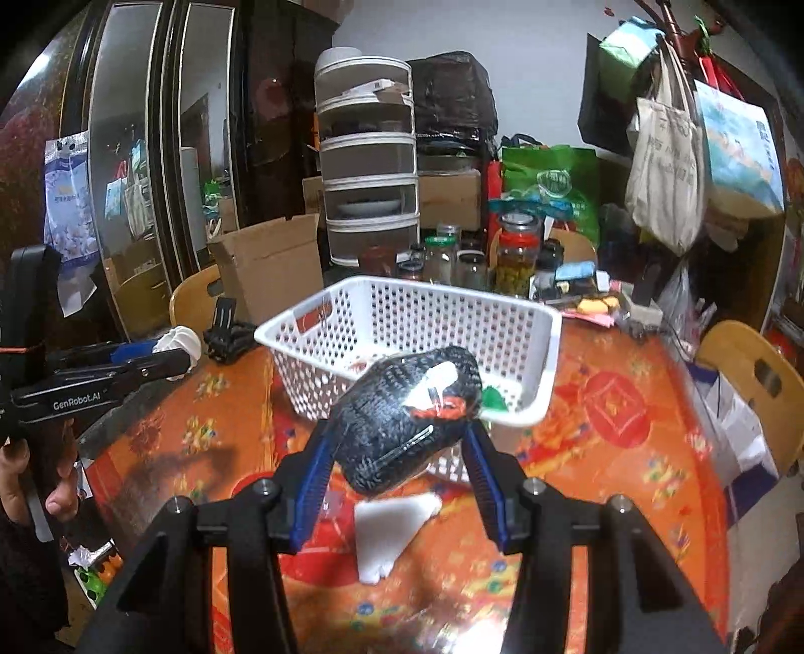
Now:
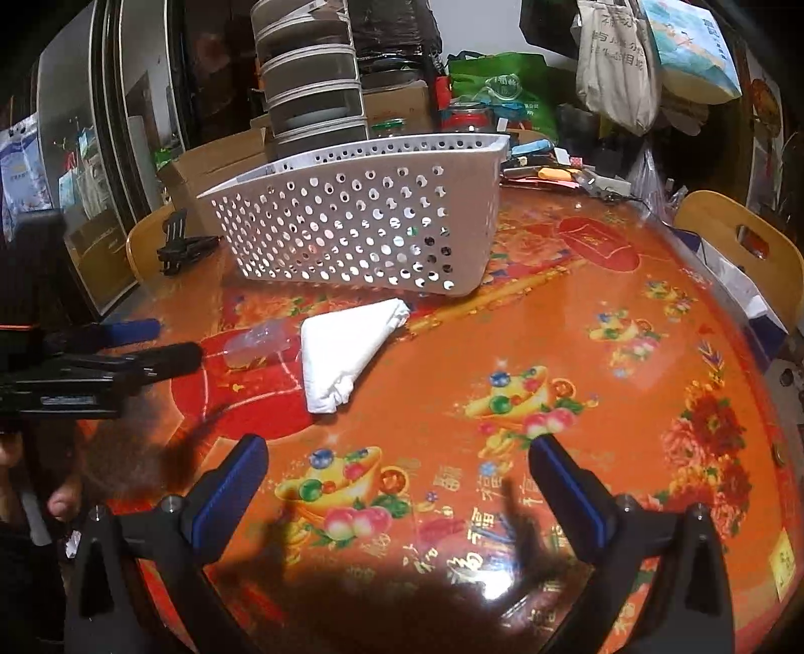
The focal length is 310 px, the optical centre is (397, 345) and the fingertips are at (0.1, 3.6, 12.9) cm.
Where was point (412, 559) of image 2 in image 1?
out of view
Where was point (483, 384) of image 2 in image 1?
[486, 569]
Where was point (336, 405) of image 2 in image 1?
[380, 578]
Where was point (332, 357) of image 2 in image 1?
[380, 543]
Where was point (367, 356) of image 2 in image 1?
[406, 542]
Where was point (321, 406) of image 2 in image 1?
[370, 579]
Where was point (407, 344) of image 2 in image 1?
[436, 527]
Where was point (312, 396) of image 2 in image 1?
[364, 572]
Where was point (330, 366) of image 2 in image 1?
[379, 553]
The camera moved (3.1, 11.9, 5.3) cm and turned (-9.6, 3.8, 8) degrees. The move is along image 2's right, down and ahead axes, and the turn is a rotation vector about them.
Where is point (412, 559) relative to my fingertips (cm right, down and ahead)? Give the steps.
Same point in image 1: out of view, so can't triangulate
Depth ≈ 11.7 cm
Right of the camera ≈ 0.7 cm
Down from the camera ≈ 9.8 cm
From the fingertips = (right, down, depth) − fingertips = (0.7, 9.8, 11.7) − (0.1, 3.6, 12.9) = (0.6, 6.2, -1.2) cm
Between the fingers? no
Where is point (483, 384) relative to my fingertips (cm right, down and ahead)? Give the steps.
Same point in image 1: (486, 569)
Lens distortion: too large to triangulate
Depth ≈ 18.8 cm
Right of the camera = (x − centre x) × depth / focal length = (483 − 397) × 18.8 / 310 = 5.2 cm
Down from the camera = (y − centre y) × depth / focal length = (384 − 345) × 18.8 / 310 = 2.4 cm
From the fingertips = (right, down, depth) − fingertips = (5.2, 2.4, 18.8) − (0.1, 3.6, 12.9) = (5.1, -1.2, 5.9) cm
Between the fingers? no
